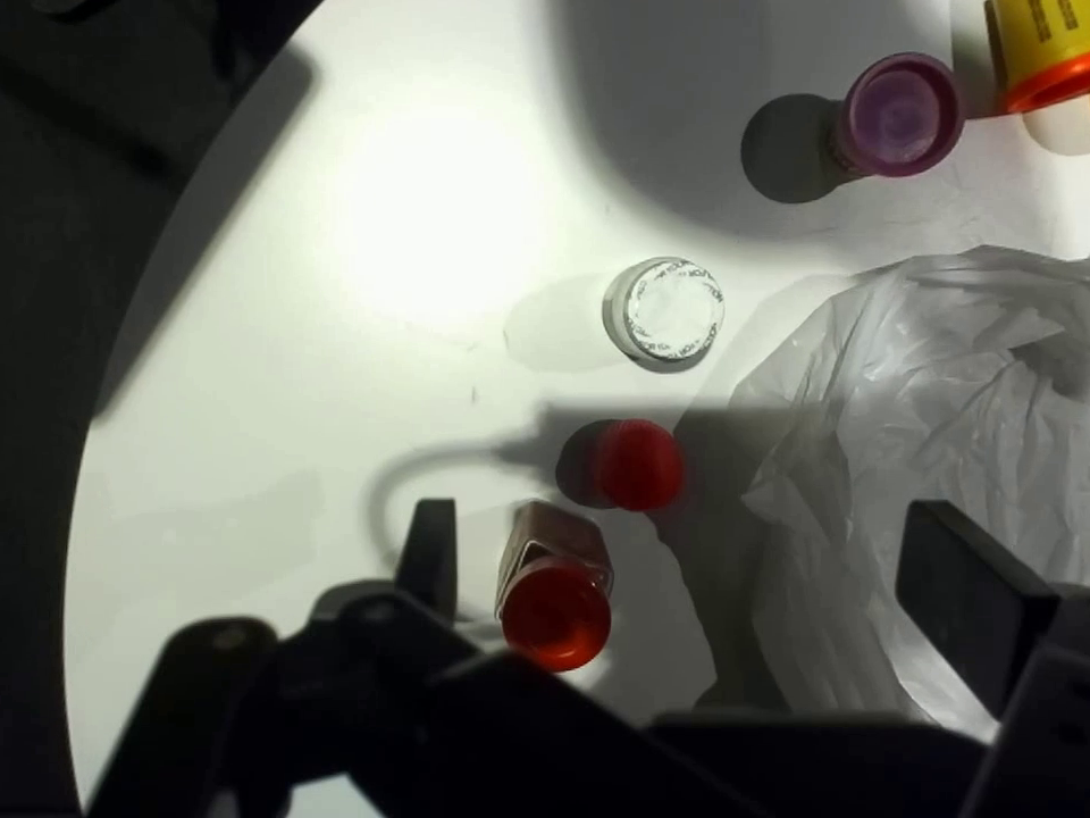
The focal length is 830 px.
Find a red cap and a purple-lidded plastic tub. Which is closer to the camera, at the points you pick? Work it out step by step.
Red cap: at (639, 456), depth ≈ 39.7 cm
Purple-lidded plastic tub: at (902, 111), depth ≈ 35.7 cm
Depths: 35.7 < 39.7
Closer: purple-lidded plastic tub
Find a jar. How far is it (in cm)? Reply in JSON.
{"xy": [553, 586], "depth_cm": 33.3}
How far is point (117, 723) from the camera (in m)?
0.468
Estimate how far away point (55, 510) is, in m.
1.247
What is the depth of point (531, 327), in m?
0.429
